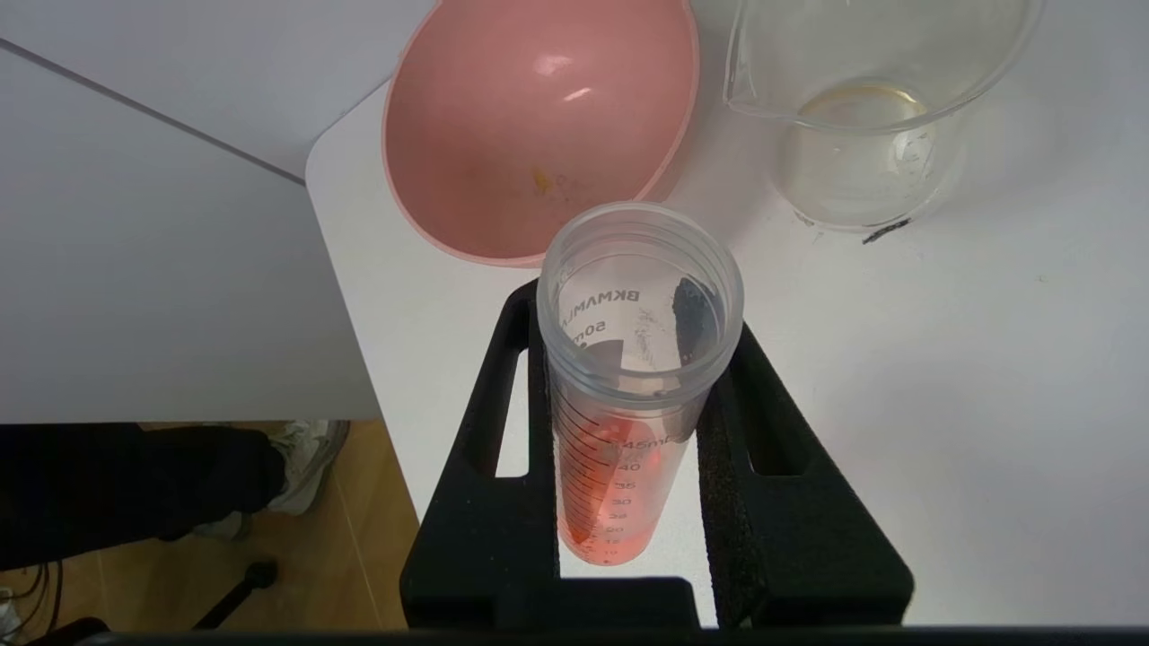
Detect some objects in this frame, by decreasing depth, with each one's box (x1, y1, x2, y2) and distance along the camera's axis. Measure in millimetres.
1. shoe: [192, 511, 250, 541]; 1348 mm
2. shoe: [268, 420, 349, 515]; 1248 mm
3. pink bowl: [383, 0, 699, 266]; 316 mm
4. clear glass beaker: [724, 0, 1042, 231]; 264 mm

